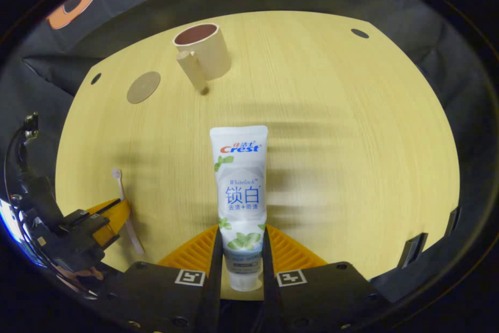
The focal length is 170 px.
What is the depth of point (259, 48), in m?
0.307
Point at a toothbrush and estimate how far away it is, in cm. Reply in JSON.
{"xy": [117, 171], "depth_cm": 27.2}
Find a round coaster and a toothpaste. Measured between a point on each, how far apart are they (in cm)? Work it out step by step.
Round coaster: at (145, 83), depth ~ 32.6 cm
Toothpaste: at (239, 142), depth ~ 13.1 cm
Difference across the image ~ 28.0 cm
Depth difference = 32.6 - 13.1 = 19.5 cm
Total distance = sqrt(difference across the image**2 + depth difference**2) = sqrt(28.0**2 + 19.5**2) = 34.1 cm
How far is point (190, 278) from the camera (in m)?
0.060
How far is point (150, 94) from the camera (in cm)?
31.1
